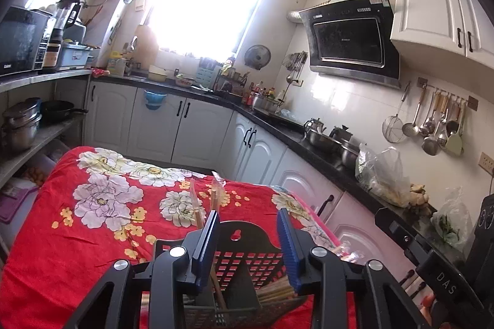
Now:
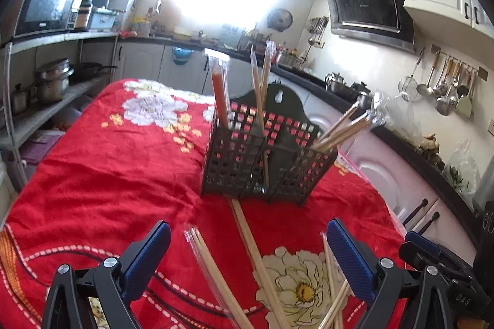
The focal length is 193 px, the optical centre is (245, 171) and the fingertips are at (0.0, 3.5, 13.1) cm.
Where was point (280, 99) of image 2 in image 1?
[238, 238]
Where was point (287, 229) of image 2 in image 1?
out of view
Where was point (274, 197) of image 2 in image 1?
[237, 326]
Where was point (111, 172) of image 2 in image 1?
[65, 306]
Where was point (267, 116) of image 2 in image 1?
[222, 255]
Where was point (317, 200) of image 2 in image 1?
[287, 318]
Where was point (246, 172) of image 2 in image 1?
[200, 321]
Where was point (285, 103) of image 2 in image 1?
[245, 240]
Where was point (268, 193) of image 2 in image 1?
[230, 326]
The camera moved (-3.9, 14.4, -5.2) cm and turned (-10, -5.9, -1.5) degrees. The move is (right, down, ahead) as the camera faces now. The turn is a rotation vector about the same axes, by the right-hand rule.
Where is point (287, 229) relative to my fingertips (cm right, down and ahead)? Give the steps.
In image 1: out of view, so can't triangulate
Estimated depth ≈ 25.8 cm
Right of the camera ≈ 5.8 cm
Down from the camera ≈ 8.1 cm
From the fingertips = (right, down, depth) - fingertips = (5.8, 8.1, 25.8) - (0.0, 3.5, 13.1) = (5.8, 4.6, 12.7) cm
Would closing now pinch that exact spot? no
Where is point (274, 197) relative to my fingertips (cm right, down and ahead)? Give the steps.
In image 1: (237, 326)
Lens distortion: too large to triangulate
Estimated depth ≈ 28.7 cm
Right of the camera = (x - centre x) * depth / focal length = (274 - 245) * 28.7 / 193 = 4.3 cm
Down from the camera = (y - centre y) * depth / focal length = (197 - 171) * 28.7 / 193 = 3.9 cm
From the fingertips = (right, down, depth) - fingertips = (4.3, 3.9, 28.7) - (0.0, 3.5, 13.1) = (4.3, 0.4, 15.6) cm
Would closing now pinch that exact spot? no
